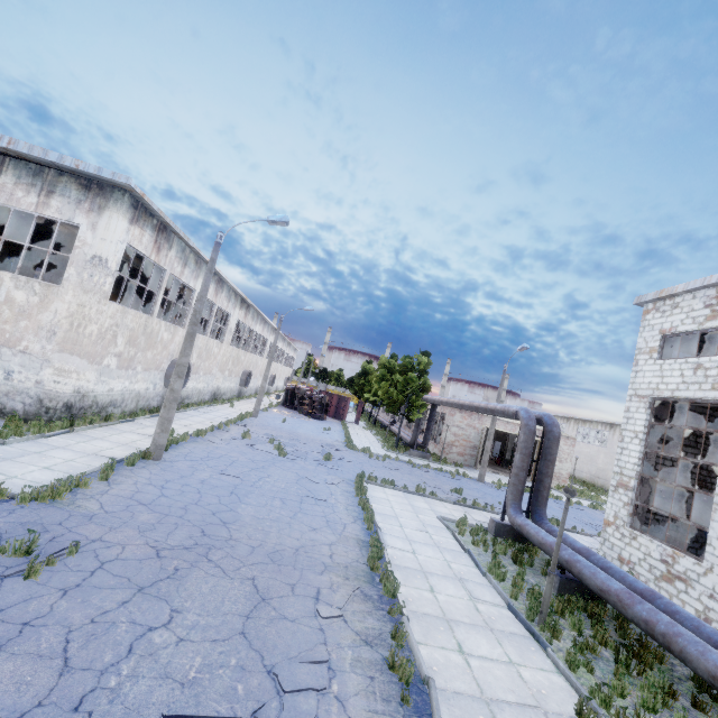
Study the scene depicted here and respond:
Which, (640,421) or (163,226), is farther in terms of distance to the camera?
(163,226)

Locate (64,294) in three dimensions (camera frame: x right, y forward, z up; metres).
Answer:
(-11.59, 14.13, 2.54)

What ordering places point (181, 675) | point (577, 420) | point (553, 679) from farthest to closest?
point (577, 420) → point (553, 679) → point (181, 675)

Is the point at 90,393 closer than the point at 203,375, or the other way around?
the point at 90,393

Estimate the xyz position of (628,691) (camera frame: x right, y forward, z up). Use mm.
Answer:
(5208, 6930, -6421)

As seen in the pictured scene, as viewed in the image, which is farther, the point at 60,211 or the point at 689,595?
the point at 60,211

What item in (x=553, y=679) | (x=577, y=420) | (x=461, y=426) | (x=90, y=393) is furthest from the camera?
(x=577, y=420)

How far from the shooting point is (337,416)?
4603 centimetres

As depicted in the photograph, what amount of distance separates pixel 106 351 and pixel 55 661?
1405 cm

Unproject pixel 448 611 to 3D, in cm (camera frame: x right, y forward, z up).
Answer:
(201, 810, -571)

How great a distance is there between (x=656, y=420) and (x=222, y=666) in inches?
673

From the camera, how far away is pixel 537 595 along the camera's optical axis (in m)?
9.48

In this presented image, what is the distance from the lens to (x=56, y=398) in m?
13.9

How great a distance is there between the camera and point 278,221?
14156mm

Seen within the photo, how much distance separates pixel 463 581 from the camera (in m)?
9.66

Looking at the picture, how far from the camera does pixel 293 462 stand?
18094 millimetres

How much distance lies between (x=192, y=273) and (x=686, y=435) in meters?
26.4

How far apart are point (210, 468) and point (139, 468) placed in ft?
8.29

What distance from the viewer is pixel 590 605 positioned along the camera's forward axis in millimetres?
9430

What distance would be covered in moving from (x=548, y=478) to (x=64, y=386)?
1922 cm

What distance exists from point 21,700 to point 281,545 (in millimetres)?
5516

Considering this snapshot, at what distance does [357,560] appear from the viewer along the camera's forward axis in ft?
31.0

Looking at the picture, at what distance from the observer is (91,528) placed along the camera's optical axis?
7.80m
